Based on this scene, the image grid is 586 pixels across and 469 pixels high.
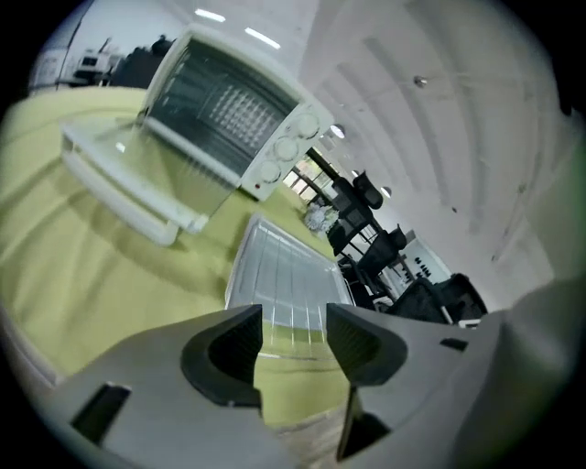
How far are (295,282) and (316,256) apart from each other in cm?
13.4

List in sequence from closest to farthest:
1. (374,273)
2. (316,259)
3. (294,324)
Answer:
(294,324)
(316,259)
(374,273)

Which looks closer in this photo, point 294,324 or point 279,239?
point 294,324

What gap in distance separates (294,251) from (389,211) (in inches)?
251.47

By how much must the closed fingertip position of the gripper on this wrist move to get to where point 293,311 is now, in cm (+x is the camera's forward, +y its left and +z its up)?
(10.5, 0.9, -7.3)

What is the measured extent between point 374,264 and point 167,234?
1531 millimetres

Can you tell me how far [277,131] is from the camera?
250mm

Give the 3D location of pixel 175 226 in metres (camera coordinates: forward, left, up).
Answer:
(0.123, 0.128, 0.010)

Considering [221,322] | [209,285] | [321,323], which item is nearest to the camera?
[221,322]

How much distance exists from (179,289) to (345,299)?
35.7cm

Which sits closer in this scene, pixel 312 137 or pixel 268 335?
pixel 268 335

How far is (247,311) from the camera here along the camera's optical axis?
78 mm

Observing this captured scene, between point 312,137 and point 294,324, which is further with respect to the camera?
point 312,137

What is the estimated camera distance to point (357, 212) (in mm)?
1072

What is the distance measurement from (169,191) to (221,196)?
107mm

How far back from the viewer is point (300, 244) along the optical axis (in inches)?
14.08

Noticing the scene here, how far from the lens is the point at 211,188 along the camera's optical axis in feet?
0.881

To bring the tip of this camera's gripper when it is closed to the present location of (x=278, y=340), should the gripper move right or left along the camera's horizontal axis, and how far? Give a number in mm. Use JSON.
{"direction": "left", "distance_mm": 29}

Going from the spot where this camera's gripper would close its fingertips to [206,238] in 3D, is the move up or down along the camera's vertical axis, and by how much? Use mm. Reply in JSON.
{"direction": "up", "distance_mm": 50}

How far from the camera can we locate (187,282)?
0.133m

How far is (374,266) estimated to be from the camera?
51.27 inches

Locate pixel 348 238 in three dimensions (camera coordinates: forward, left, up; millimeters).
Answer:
(1171, -473, -21)

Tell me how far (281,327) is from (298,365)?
5.9 cm

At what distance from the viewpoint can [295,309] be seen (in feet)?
0.725

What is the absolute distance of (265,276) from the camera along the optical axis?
22.8cm

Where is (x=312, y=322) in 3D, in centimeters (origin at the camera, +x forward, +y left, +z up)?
(22.4, -3.3, -15.5)

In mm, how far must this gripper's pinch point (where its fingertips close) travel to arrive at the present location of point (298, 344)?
126
